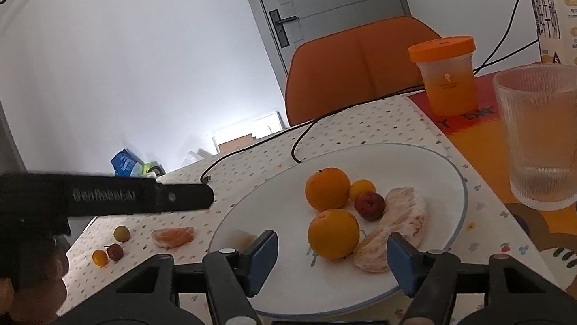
If this photo were mirrored by mistake, on which side of the peeled citrus segment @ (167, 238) would the small orange @ (334, 231) appear, left or right? Answer: left
After a quarter turn clockwise, is the small orange @ (334, 231) below or above the peeled citrus segment? Answer: below
